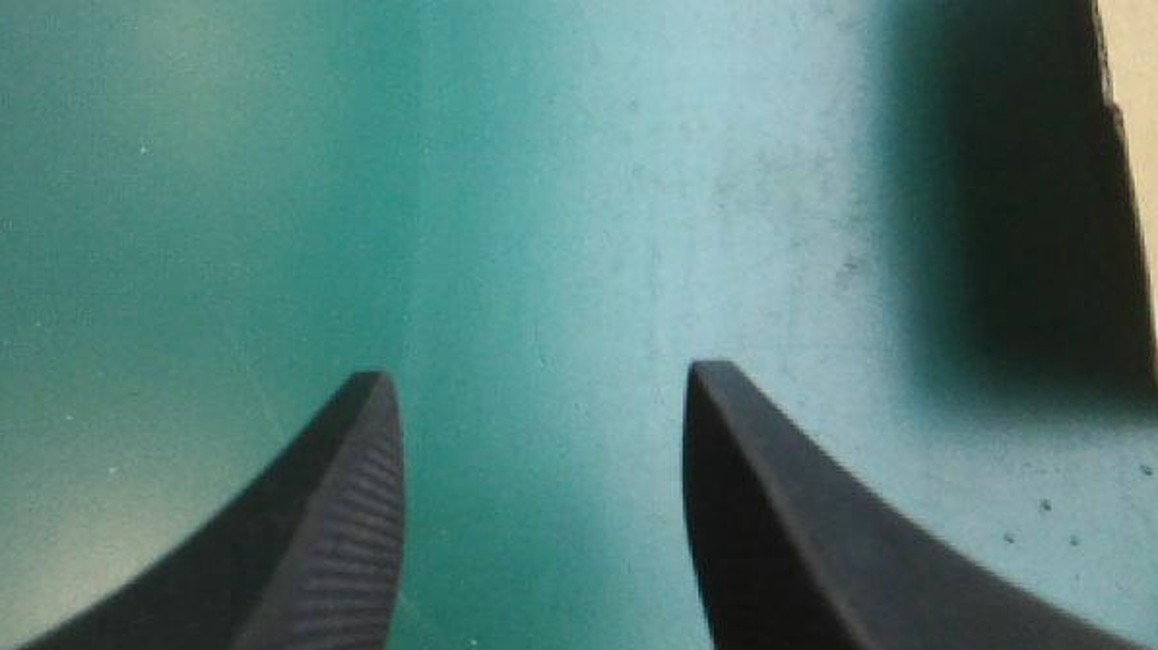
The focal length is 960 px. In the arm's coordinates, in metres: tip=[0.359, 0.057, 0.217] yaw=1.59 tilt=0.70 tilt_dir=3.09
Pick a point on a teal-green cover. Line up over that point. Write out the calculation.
Teal-green cover: at (600, 59)
Going straight down, the gripper lands at: (512, 483)
Offset right in the image: about 0.030 m
Offset up in the image: about 0.128 m
Image right, in the arm's axes = (cos(yaw), sin(yaw)) = (cos(1.59), sin(1.59)) = (-0.019, 1.000)
Image up, in the arm's axes = (-sin(yaw), cos(yaw)) = (-1.000, -0.019)
Move = offset right * image right + offset up * image up = 0.030 * (-0.019, 1.000) + 0.128 * (-1.000, -0.019) = (-0.129, 0.028) m
New position = tip + move = (0.359, 0.057) + (-0.129, 0.028) = (0.230, 0.085) m
Distance to move = sqrt((-0.129)^2 + 0.028^2) = 0.132 m
Lined up before moving (within 0.02 m)? 0.132 >= 0.02, so no
